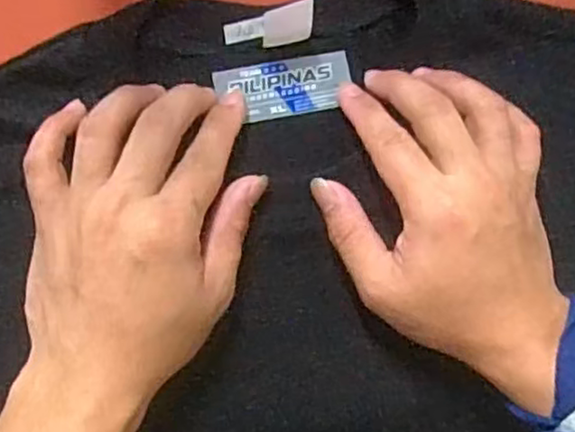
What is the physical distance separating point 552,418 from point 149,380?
0.592 feet

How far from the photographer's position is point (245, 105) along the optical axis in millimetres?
346

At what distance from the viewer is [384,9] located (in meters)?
0.355

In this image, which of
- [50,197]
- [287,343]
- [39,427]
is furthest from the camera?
[287,343]

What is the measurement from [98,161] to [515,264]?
196mm

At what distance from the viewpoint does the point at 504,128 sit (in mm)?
330

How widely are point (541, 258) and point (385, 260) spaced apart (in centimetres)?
7.7

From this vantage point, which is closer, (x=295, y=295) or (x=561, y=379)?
(x=561, y=379)

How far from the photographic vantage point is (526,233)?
0.322m

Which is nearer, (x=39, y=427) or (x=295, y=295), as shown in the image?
(x=39, y=427)

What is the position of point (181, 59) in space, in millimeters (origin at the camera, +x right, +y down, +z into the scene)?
(-54, -80, 348)

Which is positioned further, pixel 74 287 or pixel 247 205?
pixel 247 205

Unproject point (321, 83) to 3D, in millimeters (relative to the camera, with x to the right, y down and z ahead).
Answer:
(18, -69, 352)

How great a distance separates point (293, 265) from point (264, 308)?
0.033 m

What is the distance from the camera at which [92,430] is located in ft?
0.933

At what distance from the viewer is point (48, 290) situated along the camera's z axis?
310mm

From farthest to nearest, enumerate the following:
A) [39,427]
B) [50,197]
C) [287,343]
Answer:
[287,343]
[50,197]
[39,427]

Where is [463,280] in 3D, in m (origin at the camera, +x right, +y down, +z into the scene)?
(0.079, 0.029, 0.304)

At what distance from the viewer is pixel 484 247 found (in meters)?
0.305

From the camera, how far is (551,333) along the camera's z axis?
30.7 centimetres

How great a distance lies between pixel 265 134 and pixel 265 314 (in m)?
0.112

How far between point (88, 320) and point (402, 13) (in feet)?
0.720

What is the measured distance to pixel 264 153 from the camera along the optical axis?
16.18 inches
